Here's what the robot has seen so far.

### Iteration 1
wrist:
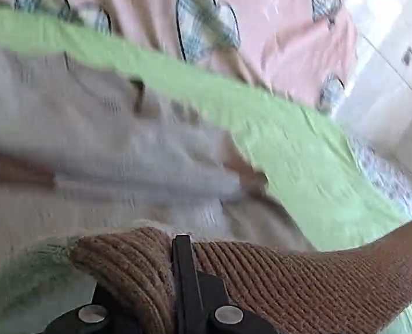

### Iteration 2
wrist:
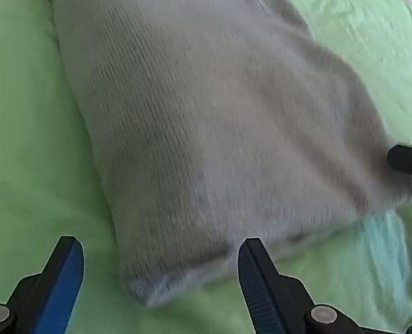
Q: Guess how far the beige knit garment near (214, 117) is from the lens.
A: 16.9 cm.
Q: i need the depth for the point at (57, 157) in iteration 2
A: 16.8 cm.
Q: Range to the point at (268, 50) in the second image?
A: 23.0 cm.
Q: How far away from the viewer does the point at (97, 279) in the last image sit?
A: 13.9 cm.
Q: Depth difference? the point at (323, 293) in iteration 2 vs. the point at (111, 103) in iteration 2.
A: 2.8 cm.
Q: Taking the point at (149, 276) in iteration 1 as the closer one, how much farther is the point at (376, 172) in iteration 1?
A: 151.5 cm.
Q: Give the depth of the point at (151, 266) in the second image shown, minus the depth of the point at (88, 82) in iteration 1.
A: -36.7 cm.
